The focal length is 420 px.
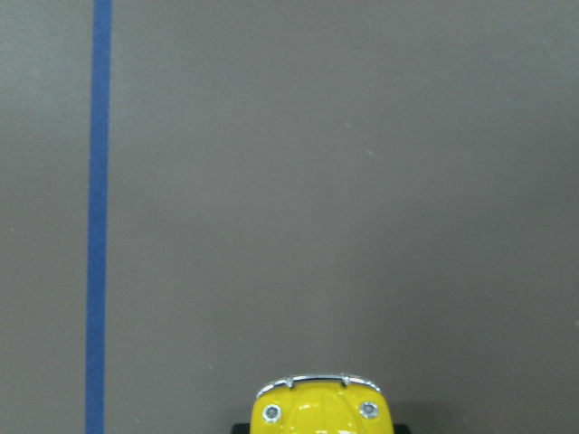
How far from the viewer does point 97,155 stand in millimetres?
220

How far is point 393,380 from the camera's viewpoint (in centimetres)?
21.0

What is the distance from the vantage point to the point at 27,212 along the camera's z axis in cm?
22.1

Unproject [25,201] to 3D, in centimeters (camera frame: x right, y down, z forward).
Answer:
(-13.9, -0.9, 22.1)

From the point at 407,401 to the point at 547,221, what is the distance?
11.4 centimetres

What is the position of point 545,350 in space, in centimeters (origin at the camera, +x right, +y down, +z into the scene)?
(12.6, 6.5, 20.6)

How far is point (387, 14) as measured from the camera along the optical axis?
21.5 centimetres

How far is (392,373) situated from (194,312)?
10.4 centimetres

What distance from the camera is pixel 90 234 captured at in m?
0.22

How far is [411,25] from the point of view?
0.703 feet

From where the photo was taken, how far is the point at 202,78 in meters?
0.22

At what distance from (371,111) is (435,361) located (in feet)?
0.42

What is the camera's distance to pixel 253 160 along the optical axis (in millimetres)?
216

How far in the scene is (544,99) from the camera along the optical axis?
0.689 feet

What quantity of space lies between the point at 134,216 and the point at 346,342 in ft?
0.41

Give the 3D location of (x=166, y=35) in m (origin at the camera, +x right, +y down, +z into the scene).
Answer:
(-0.065, -0.096, 0.220)

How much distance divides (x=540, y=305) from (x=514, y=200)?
53mm

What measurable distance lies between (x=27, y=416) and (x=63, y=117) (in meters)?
0.16
